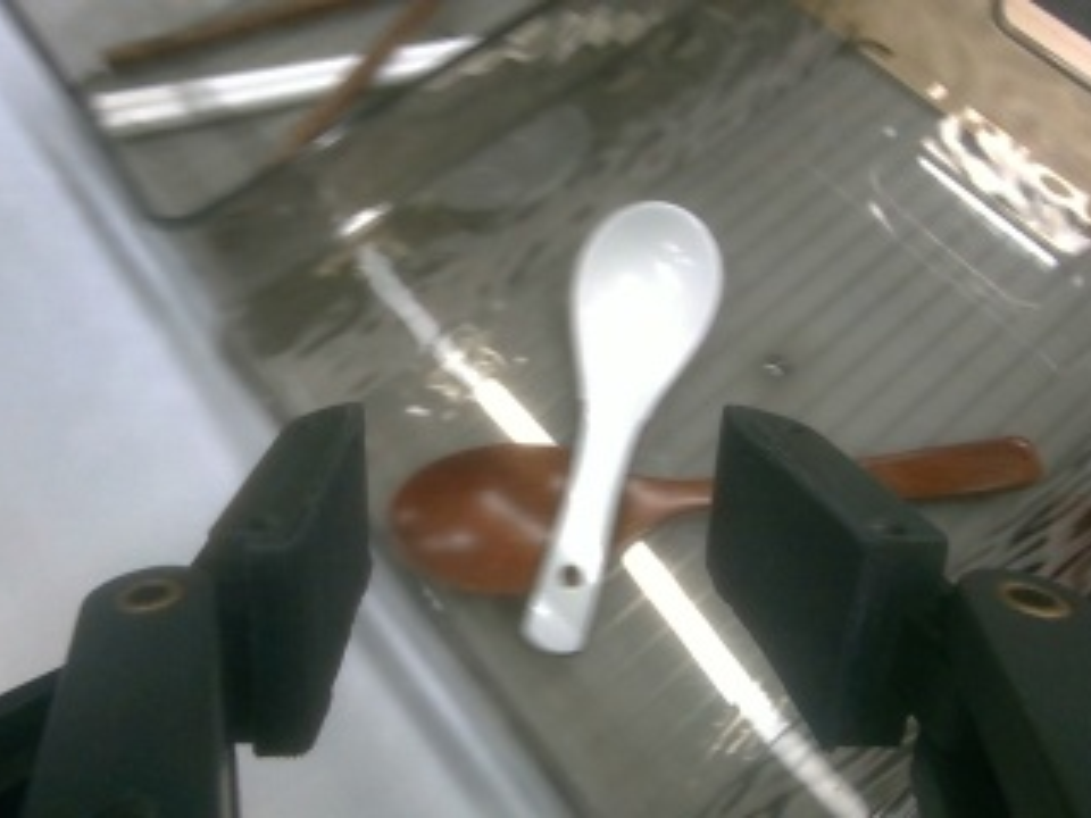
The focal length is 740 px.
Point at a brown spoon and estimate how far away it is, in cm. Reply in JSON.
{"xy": [475, 506], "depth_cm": 19.7}
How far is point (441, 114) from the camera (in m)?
0.272
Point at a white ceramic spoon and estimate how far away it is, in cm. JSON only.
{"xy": [652, 267], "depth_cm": 22.3}
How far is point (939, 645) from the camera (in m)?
0.067
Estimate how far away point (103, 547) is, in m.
0.221
